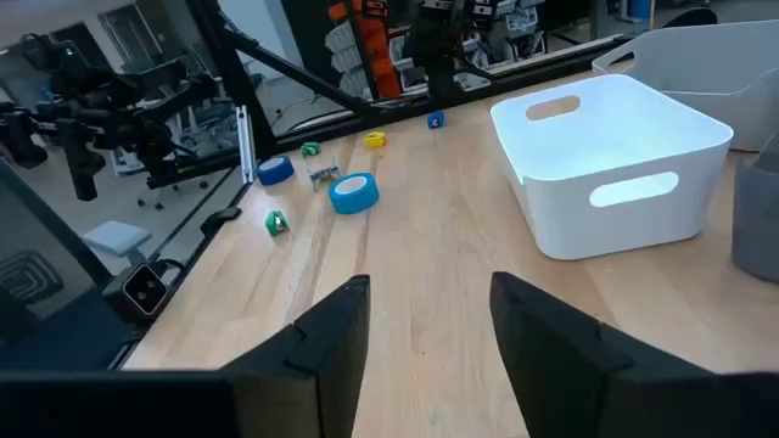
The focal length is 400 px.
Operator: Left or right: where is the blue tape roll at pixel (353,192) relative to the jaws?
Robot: left
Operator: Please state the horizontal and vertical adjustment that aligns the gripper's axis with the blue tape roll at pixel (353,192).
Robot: 5.1 cm left / 6.2 cm down
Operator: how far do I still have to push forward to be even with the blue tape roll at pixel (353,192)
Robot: 30.3 cm
